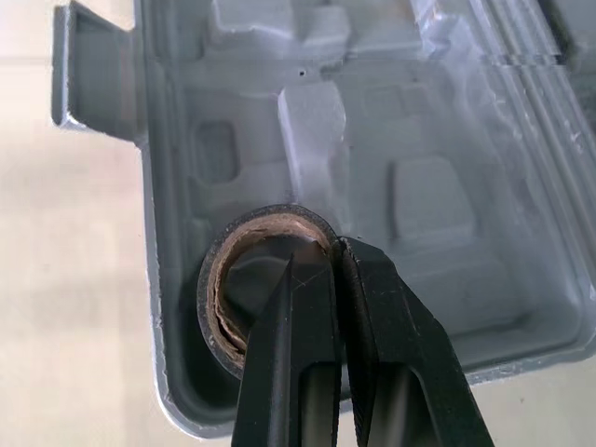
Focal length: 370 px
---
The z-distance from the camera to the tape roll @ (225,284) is 0.101 metres.
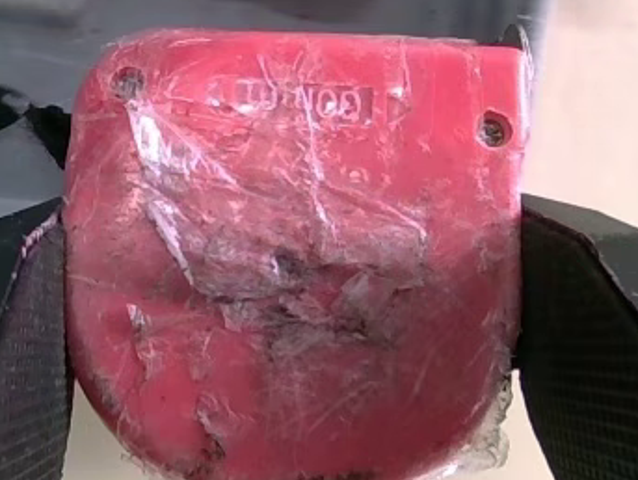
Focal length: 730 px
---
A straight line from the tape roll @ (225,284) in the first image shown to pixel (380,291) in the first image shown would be 0.047 metres long.
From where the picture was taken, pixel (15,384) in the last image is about 0.067 metres away.
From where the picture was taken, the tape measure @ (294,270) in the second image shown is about 0.085 metres away.
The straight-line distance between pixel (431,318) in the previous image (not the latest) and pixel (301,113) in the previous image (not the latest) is 0.079 metres.
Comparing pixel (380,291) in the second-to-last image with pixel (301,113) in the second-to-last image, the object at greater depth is pixel (301,113) in the second-to-last image.
